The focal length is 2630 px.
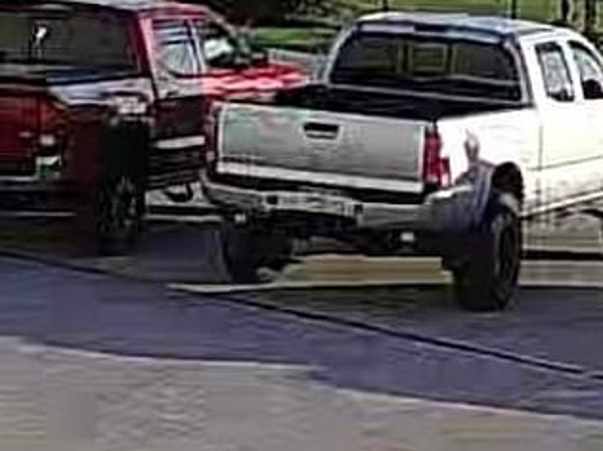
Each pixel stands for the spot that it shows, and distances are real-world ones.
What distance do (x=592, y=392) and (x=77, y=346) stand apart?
238cm

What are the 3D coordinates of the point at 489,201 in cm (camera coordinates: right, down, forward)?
(90, -11, 1259)

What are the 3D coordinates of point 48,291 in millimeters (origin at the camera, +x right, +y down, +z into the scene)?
(-1250, 327, 13133)

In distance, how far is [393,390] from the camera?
430 inches

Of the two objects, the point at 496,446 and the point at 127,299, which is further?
the point at 127,299

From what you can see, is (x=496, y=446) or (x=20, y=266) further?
(x=20, y=266)

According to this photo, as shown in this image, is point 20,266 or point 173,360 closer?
point 173,360

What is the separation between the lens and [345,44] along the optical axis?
45.5ft

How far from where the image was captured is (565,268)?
13858 millimetres

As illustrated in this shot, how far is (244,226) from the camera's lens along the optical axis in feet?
42.6

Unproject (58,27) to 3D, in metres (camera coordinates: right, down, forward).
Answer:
(-1.38, -1.12, 15.01)

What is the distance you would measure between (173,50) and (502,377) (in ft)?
14.0

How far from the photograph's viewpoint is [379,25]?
13.8 m

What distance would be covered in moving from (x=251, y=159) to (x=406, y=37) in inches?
56.4

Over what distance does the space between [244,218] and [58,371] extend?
195cm

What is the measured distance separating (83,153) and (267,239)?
4.67 feet

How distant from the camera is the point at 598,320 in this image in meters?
12.5

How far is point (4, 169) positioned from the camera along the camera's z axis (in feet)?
45.6

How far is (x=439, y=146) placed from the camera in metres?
12.3

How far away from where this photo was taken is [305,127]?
12.5 metres

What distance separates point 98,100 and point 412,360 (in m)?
3.22
